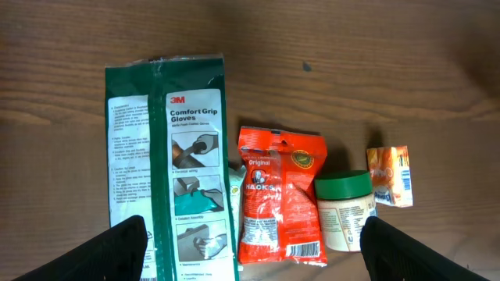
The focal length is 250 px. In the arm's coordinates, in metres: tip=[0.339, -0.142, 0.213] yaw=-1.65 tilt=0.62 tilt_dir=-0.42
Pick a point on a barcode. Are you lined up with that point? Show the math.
Barcode: pixel (308, 249)
Where the gripper would land if it went straight down: (211, 192)
Error right in the image ≈ 0.117 m
Error up in the image ≈ -0.068 m
Image right, in the arm's axes = (cos(yaw), sin(yaw)) = (cos(-1.65), sin(-1.65)) = (-0.079, -0.997)
Image up, in the arm's axes = (-sin(yaw), cos(yaw)) = (0.997, -0.079)
Move = error right × image right + error up × image up = 0.117 × (-0.079, -0.997) + (-0.068) × (0.997, -0.079) = (-0.077, -0.111) m
Target = tip + move = (0.339, -0.142) + (-0.077, -0.111) = (0.262, -0.253) m
Distance to move = √((-0.077)² + (-0.111)²) = 0.135 m
Lined up (within 0.02 m)? 0.135 ≥ 0.02, so no
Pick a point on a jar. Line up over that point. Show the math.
Jar: pixel (344, 190)
Where the gripper would land if it went straight down: (211, 192)
Error right in the image ≈ 0.145 m
Error up in the image ≈ 0.003 m
Image right, in the arm's axes = (cos(yaw), sin(yaw)) = (cos(-1.65), sin(-1.65)) = (-0.079, -0.997)
Image up, in the arm's axes = (-sin(yaw), cos(yaw)) = (0.997, -0.079)
Move = error right × image right + error up × image up = 0.145 × (-0.079, -0.997) + 0.003 × (0.997, -0.079) = (-0.008, -0.145) m
Target = tip + move = (0.339, -0.142) + (-0.008, -0.145) = (0.331, -0.287) m
Distance to move = √((-0.008)² + (-0.145)²) = 0.145 m
Lined up to begin with (within 0.02 m)? 0.145 ≥ 0.02, so no
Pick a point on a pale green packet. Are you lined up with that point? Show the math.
Pale green packet: pixel (237, 175)
Where the gripper would land if it went straight down: (211, 192)
Error right in the image ≈ 0.031 m
Error up in the image ≈ 0.018 m
Image right, in the arm's axes = (cos(yaw), sin(yaw)) = (cos(-1.65), sin(-1.65)) = (-0.079, -0.997)
Image up, in the arm's axes = (-sin(yaw), cos(yaw)) = (0.997, -0.079)
Move = error right × image right + error up × image up = 0.031 × (-0.079, -0.997) + 0.018 × (0.997, -0.079) = (0.015, -0.032) m
Target = tip + move = (0.339, -0.142) + (0.015, -0.032) = (0.354, -0.174) m
Distance to move = √(0.015² + (-0.032)²) = 0.035 m
Lined up (within 0.02 m)? 0.035 ≥ 0.02, so no
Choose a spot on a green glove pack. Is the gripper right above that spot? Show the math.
Green glove pack: pixel (166, 93)
Where the gripper would land if it went straight down: (211, 192)
Error right in the image ≈ -0.052 m
Error up in the image ≈ 0.107 m
Image right, in the arm's axes = (cos(yaw), sin(yaw)) = (cos(-1.65), sin(-1.65)) = (-0.079, -0.997)
Image up, in the arm's axes = (-sin(yaw), cos(yaw)) = (0.997, -0.079)
Move = error right × image right + error up × image up = -0.052 × (-0.079, -0.997) + 0.107 × (0.997, -0.079) = (0.111, 0.043) m
Target = tip + move = (0.339, -0.142) + (0.111, 0.043) = (0.450, -0.099) m
Distance to move = √(0.111² + 0.043²) = 0.119 m
Lined up (within 0.02 m)? 0.119 ≥ 0.02, so no
